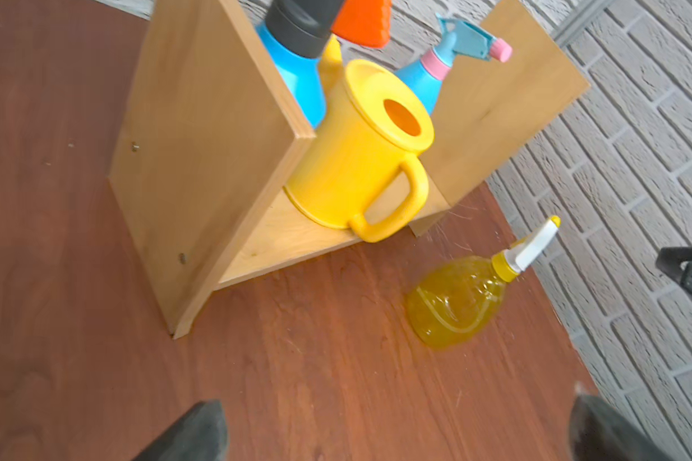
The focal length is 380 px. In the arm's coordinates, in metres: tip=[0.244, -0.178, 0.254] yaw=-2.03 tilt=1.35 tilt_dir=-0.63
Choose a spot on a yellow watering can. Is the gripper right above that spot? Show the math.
Yellow watering can: at (373, 133)
Spot straight below the gripper: below the image
Offset right in the image ≈ 0.020 m
Offset up in the image ≈ 0.212 m
Image right, in the arm's axes = (cos(yaw), sin(yaw)) = (cos(-2.03), sin(-2.03)) = (-0.443, -0.896)
Image up, in the arm's axes = (-sin(yaw), cos(yaw)) = (0.896, -0.443)
Move = offset right * image right + offset up * image up = 0.020 * (-0.443, -0.896) + 0.212 * (0.896, -0.443) = (0.181, -0.112) m
Goal = tip + move = (0.244, -0.178) + (0.181, -0.112) = (0.425, -0.290) m
Distance to move = sqrt(0.181^2 + (-0.112)^2) = 0.213 m
Lined up (within 0.02 m)? 0.213 >= 0.02, so no
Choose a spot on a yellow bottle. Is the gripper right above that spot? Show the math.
Yellow bottle: at (452, 305)
Spot straight below the gripper: below the image
Offset right in the image ≈ 0.216 m
Offset up in the image ≈ 0.208 m
Image right, in the arm's axes = (cos(yaw), sin(yaw)) = (cos(-2.03), sin(-2.03)) = (-0.443, -0.896)
Image up, in the arm's axes = (-sin(yaw), cos(yaw)) = (0.896, -0.443)
Move = offset right * image right + offset up * image up = 0.216 * (-0.443, -0.896) + 0.208 * (0.896, -0.443) = (0.091, -0.286) m
Goal = tip + move = (0.244, -0.178) + (0.091, -0.286) = (0.335, -0.464) m
Distance to move = sqrt(0.091^2 + (-0.286)^2) = 0.300 m
Lined up (within 0.02 m)? 0.300 >= 0.02, so no
